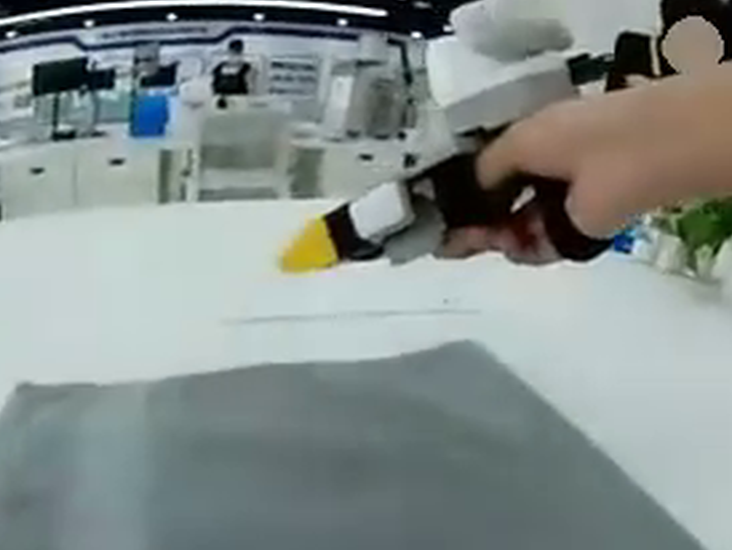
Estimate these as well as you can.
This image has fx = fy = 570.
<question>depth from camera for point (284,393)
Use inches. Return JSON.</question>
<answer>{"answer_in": 14.5}</answer>
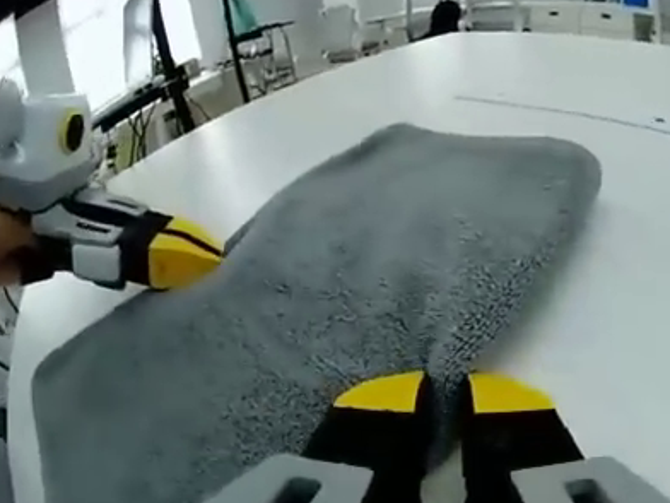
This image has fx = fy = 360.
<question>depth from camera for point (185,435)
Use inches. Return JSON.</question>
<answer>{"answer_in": 5.3}</answer>
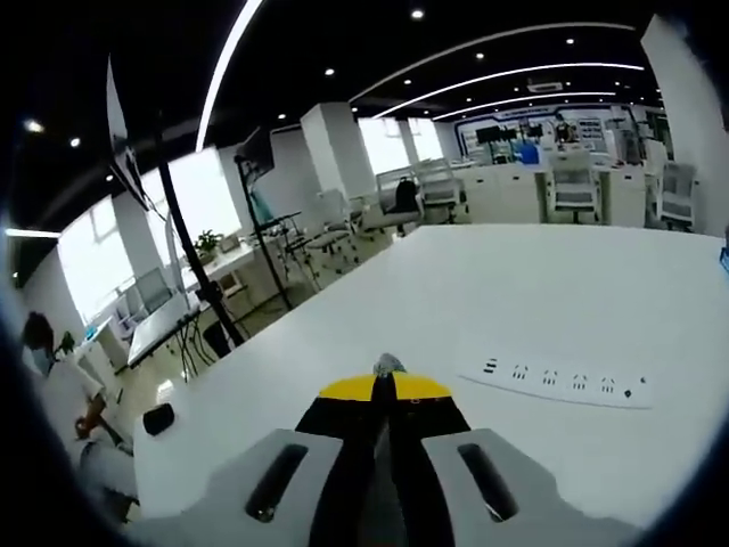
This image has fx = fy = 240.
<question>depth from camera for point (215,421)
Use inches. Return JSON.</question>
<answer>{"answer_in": 10.9}</answer>
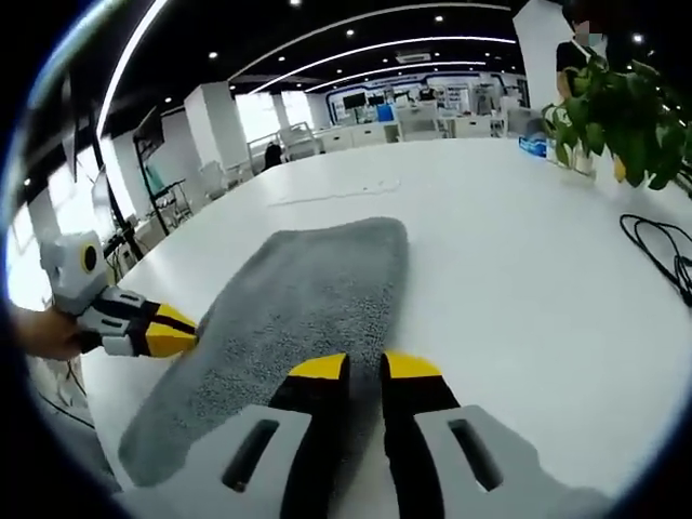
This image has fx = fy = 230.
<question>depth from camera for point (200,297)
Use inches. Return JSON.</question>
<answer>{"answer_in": 9.7}</answer>
